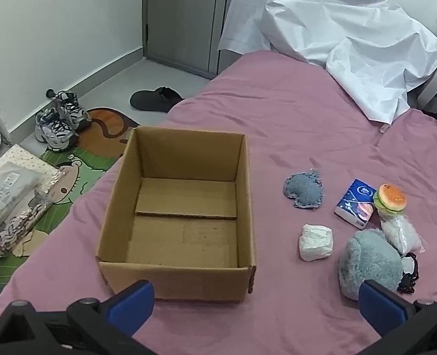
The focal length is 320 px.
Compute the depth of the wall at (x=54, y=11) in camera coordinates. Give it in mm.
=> Close to 1084 millimeters.
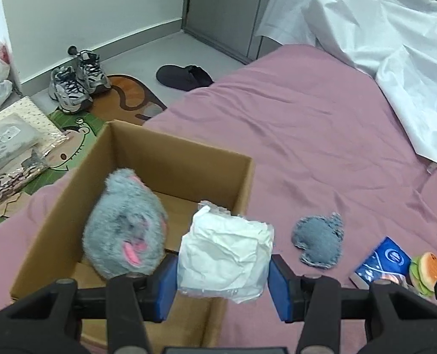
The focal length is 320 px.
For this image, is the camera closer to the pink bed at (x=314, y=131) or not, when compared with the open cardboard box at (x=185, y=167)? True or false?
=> false
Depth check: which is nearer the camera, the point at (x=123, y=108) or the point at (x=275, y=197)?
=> The closer one is the point at (x=275, y=197).
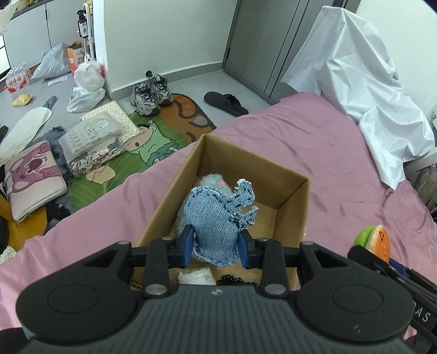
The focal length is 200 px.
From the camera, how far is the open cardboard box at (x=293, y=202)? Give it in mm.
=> It's roughly 266 millimeters from the lens.
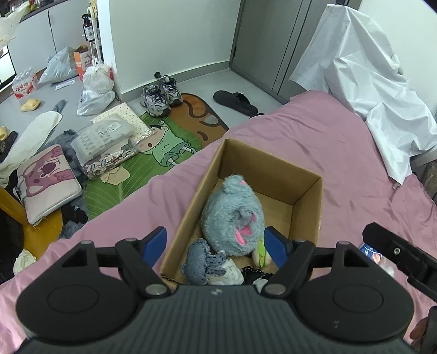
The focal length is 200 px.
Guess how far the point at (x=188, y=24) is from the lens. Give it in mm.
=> 990 millimeters, roughly.
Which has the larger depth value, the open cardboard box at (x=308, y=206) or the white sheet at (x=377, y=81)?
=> Farther: the white sheet
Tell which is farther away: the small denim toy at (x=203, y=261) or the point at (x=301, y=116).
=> Probably the point at (x=301, y=116).
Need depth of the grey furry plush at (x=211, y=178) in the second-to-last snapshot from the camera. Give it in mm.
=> I'd estimate 244 millimeters.
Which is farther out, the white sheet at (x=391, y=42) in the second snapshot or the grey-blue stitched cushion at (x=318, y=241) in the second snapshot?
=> Farther: the white sheet
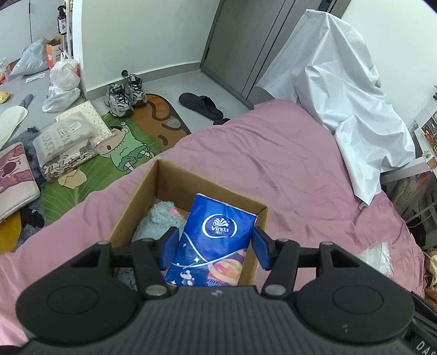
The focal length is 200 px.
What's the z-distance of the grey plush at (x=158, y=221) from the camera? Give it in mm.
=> I'd estimate 221 millimeters.
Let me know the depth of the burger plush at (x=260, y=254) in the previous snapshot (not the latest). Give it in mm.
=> 253 millimeters, roughly.
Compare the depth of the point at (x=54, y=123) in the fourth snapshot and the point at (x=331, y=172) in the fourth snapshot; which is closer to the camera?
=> The point at (x=331, y=172) in the fourth snapshot is the nearer one.
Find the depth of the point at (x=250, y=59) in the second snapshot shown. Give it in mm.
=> The point at (x=250, y=59) in the second snapshot shown sits about 1451 millimeters away.
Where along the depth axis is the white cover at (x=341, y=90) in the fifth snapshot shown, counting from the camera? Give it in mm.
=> Approximately 600 millimeters.
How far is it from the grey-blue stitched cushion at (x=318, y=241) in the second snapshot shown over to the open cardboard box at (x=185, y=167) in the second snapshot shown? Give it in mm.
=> It comes to 166 millimeters.
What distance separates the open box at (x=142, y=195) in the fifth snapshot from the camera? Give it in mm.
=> 236 millimeters from the camera.
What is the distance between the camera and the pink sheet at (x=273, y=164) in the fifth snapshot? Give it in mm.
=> That's 422 millimeters.
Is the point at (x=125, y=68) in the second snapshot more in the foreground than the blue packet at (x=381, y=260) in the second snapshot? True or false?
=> false
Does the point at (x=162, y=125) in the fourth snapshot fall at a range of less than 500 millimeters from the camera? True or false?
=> false
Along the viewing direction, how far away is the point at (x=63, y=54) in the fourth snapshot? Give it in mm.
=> Roughly 1146 millimeters from the viewpoint.
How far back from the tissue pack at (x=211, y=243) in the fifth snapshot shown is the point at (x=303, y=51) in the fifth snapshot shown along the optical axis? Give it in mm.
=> 430 millimeters, approximately.
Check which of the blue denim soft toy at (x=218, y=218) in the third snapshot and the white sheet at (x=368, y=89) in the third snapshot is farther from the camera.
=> That's the white sheet.
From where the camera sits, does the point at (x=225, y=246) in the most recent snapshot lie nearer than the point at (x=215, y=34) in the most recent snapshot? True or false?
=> true
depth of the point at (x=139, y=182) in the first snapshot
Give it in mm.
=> Close to 450 millimeters.
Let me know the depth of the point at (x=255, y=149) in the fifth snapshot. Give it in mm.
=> Maybe 432 millimeters.
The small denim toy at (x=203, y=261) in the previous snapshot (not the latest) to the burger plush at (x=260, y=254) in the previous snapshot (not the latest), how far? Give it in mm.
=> I get 76 millimeters.
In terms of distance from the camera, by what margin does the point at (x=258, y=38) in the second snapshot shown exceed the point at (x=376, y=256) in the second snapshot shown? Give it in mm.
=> Depth difference is 1029 millimeters.
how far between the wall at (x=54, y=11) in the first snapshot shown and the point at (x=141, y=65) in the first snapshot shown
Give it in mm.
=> Estimated: 675 millimeters.
